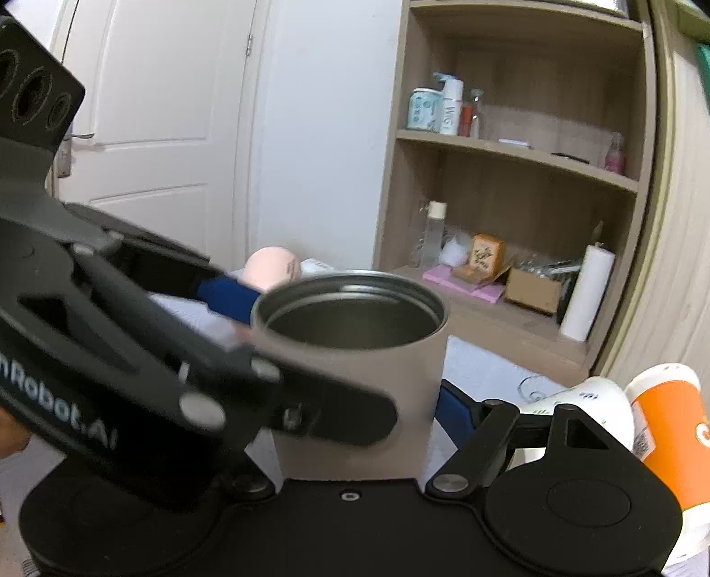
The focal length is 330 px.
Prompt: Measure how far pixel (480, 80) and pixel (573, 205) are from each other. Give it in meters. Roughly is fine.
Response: 0.39

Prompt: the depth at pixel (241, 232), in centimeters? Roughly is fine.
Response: 143

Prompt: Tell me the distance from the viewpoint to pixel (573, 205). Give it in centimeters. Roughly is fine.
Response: 66

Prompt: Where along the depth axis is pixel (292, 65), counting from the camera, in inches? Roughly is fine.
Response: 44

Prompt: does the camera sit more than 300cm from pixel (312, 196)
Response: no

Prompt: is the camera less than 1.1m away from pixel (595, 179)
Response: yes

